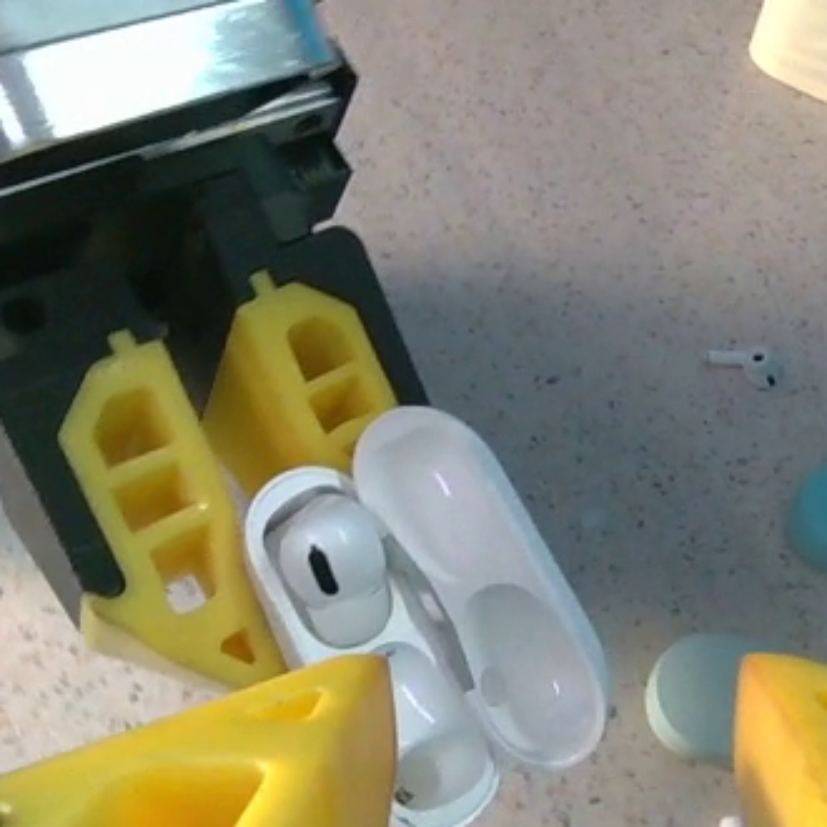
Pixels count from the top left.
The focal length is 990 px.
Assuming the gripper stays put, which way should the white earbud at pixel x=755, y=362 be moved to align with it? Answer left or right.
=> left
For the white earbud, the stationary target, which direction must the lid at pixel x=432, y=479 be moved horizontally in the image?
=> right
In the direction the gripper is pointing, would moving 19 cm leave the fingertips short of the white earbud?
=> yes
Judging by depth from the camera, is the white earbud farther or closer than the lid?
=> farther
